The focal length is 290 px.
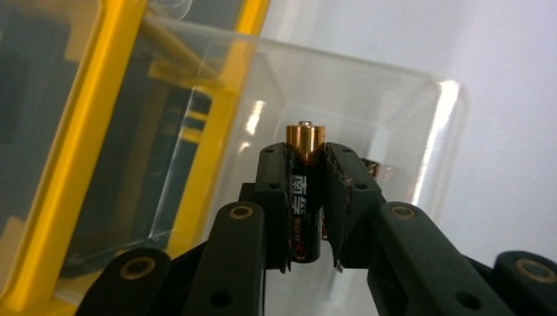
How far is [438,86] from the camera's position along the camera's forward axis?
3.76 inches

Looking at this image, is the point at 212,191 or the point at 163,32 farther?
the point at 212,191

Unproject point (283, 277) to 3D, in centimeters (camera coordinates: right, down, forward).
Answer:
(0.3, 8.1, 19.5)

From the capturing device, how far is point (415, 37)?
7.58 inches

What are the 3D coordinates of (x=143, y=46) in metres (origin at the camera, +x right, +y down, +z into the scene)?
(-0.065, -0.054, 0.138)

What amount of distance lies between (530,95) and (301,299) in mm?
193

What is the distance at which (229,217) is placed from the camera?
0.069 metres

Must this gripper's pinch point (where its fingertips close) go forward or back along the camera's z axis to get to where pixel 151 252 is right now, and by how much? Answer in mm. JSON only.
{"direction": "back", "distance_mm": 51}

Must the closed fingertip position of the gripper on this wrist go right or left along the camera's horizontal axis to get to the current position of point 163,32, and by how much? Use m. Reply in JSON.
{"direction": "left", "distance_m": 0.059}

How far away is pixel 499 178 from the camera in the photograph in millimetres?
172

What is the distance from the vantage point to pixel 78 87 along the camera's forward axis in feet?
0.332

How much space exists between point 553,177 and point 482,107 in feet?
0.182

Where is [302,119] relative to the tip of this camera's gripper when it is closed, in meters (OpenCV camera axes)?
(0.008, -0.035, 0.090)

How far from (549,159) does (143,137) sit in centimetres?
24.2

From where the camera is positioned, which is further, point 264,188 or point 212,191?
point 212,191

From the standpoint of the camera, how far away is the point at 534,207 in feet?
0.547

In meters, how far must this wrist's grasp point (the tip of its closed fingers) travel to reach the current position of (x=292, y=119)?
0.098

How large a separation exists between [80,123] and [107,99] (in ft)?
0.042

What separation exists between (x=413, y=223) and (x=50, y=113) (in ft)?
0.387

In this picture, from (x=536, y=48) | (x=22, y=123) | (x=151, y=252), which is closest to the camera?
(x=151, y=252)

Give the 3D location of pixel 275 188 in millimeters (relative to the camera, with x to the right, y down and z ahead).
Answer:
(-1, 8, 79)

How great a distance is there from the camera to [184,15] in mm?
127

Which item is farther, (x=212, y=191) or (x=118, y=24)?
(x=212, y=191)

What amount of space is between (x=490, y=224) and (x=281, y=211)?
0.160 m

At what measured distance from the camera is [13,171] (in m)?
0.091

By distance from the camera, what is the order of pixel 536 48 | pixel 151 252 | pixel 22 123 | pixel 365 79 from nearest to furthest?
1. pixel 151 252
2. pixel 22 123
3. pixel 365 79
4. pixel 536 48

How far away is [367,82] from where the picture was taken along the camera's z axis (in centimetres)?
11.5
